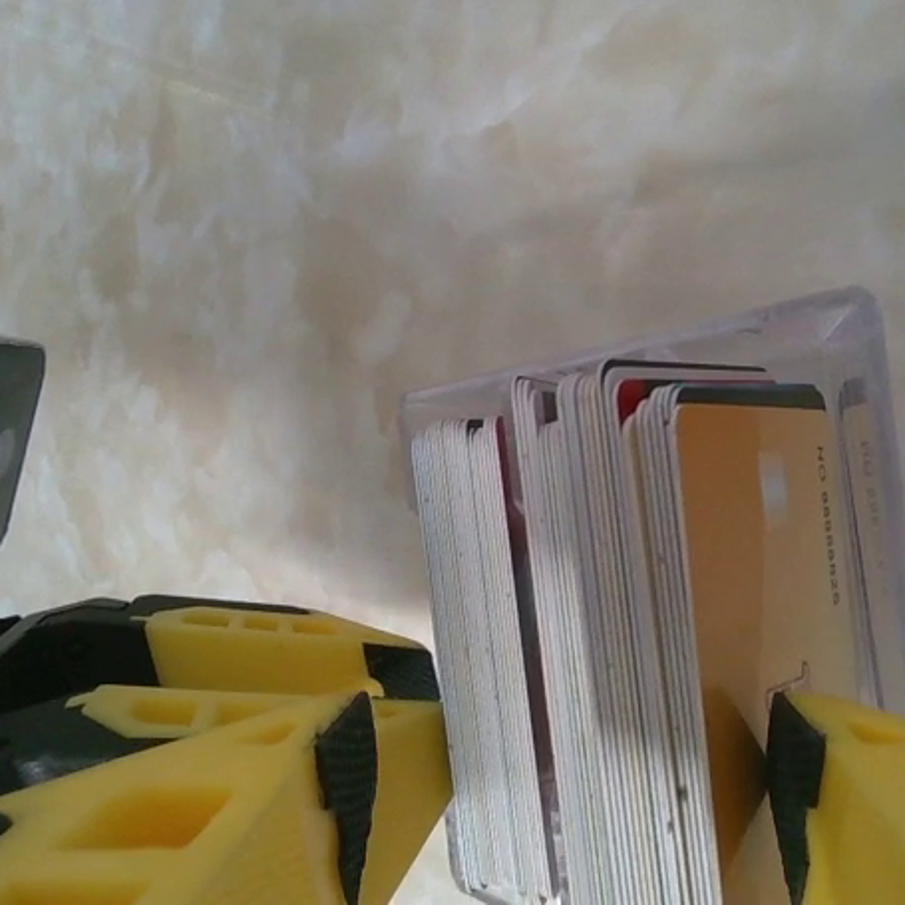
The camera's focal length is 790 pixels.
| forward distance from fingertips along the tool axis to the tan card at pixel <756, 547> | 0.7 in |
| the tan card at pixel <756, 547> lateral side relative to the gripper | right |
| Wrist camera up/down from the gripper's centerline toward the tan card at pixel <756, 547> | up |
